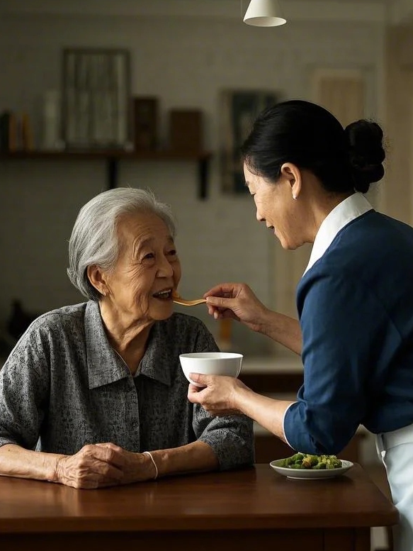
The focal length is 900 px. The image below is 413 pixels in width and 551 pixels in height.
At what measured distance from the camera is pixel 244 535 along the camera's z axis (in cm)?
161

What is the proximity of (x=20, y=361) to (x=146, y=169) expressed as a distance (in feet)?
11.7

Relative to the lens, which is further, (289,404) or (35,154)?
(35,154)

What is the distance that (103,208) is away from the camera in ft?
7.10

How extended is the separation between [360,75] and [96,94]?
1627 millimetres

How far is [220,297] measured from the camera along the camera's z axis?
2.33 meters

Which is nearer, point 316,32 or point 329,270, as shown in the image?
point 329,270

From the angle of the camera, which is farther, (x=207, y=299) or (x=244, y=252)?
(x=244, y=252)

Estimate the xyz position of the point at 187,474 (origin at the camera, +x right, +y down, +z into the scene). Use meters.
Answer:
(-0.04, 0.41, 1.88)

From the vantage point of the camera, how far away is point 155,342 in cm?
214

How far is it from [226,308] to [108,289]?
0.32 metres

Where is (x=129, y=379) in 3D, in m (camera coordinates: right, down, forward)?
(-0.18, 0.24, 2.08)

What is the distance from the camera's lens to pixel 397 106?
18.1ft

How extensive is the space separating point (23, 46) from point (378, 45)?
7.07 ft

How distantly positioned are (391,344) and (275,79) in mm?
4089

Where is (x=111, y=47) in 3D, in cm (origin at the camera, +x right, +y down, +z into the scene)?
(-57, -136, 542)

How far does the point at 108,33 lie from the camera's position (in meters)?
5.42

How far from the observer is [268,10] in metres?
2.60

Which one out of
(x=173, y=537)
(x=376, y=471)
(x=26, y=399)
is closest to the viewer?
(x=173, y=537)

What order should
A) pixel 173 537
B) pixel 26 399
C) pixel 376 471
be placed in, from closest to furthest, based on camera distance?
pixel 173 537 → pixel 26 399 → pixel 376 471

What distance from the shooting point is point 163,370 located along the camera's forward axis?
211cm

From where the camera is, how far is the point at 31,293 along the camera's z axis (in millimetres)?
5411

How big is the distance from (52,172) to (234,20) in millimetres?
1429
